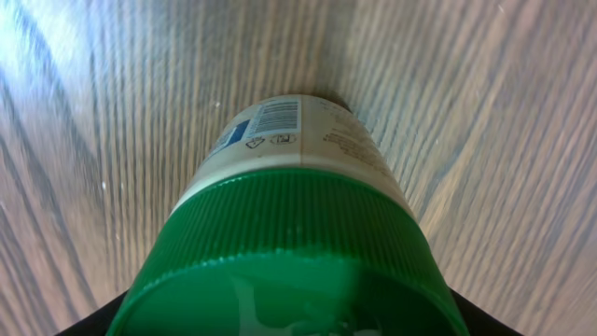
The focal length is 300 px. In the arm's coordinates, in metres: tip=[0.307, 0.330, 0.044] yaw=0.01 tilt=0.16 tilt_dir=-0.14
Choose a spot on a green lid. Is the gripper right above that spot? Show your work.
Green lid: at (291, 253)
Spot straight below the gripper: (279, 195)
Error right in the picture: about -0.006 m, after correcting for the viewing angle (in raw pixels, the point is right of the landing spot)
Error up in the picture: about 0.040 m, after correcting for the viewing angle (in raw pixels, the point is below the landing spot)
Picture right, in the arm's axes = (cos(yaw), sin(yaw)) = (cos(0.01), sin(0.01)) = (1.000, 0.010)
Picture up, in the arm's axes = (-sin(yaw), cos(yaw)) = (-0.010, 1.000)
Move = error right * picture right + error up * picture up = -0.006 * (1.000, 0.010) + 0.040 * (-0.010, 1.000) = (-0.006, 0.040) m
New position = tip + move = (0.307, 0.330) + (-0.006, 0.040) = (0.301, 0.370) m
Distance to move = sqrt((-0.006)^2 + 0.040^2) = 0.040 m
Lined up (within 0.02 m)? 0.040 >= 0.02, so no
